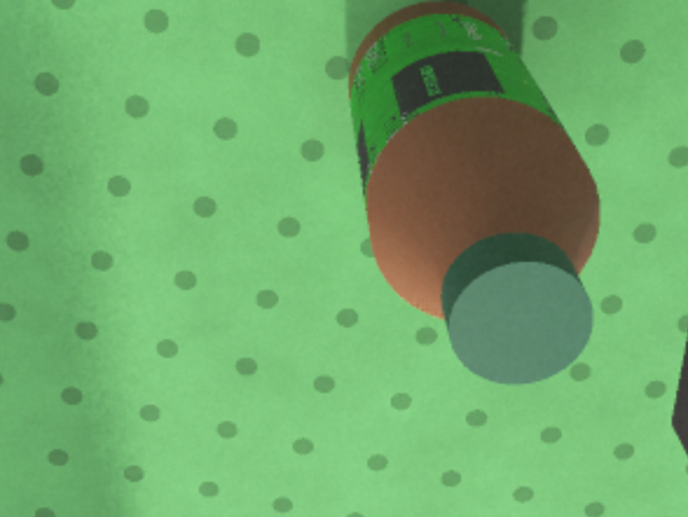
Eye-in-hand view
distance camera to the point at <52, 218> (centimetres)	37.4
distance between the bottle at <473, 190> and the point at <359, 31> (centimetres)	12.2
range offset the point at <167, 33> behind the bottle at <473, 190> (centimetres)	10.1
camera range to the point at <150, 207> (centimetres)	37.4
